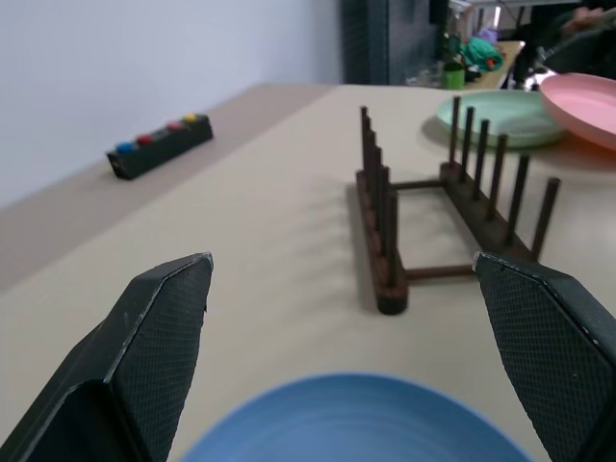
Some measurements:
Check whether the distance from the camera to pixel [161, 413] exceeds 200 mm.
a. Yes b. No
b
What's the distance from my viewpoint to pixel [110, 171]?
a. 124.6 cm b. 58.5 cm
b
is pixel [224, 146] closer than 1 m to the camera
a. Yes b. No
a
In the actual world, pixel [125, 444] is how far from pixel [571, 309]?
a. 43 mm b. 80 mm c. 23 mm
b
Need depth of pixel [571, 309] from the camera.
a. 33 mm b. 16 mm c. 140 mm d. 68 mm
d
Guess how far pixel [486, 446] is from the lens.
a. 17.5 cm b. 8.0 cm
a
